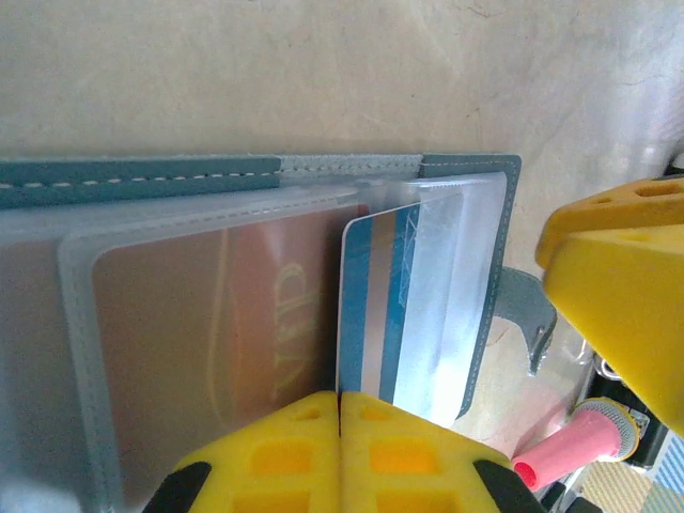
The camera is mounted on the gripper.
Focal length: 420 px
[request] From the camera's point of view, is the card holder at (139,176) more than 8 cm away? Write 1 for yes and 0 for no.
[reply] 0
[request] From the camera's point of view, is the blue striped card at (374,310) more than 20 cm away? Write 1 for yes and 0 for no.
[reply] 0
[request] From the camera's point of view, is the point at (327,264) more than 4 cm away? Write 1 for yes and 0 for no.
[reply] 1
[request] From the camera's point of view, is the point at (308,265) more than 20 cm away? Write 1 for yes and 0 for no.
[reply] 0
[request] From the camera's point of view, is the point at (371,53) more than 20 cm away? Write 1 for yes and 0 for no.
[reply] 0
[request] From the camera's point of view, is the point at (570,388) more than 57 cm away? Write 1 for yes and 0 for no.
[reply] 0
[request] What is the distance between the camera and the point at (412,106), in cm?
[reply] 10.0 cm
